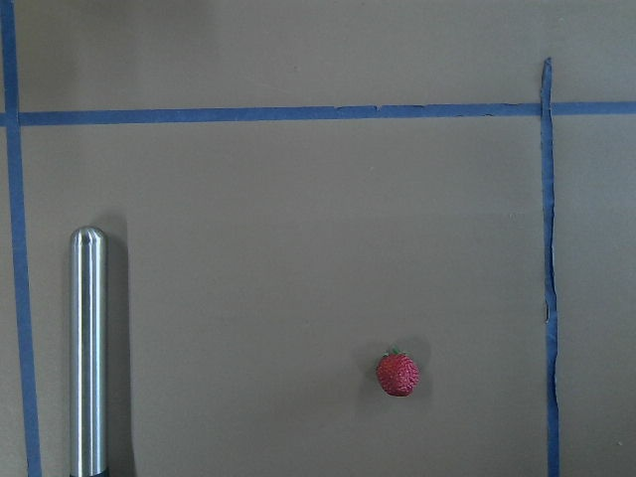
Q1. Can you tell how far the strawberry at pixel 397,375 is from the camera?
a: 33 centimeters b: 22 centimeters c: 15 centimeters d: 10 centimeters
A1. a

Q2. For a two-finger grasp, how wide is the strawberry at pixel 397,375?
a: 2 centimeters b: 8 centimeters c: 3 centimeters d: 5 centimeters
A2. c

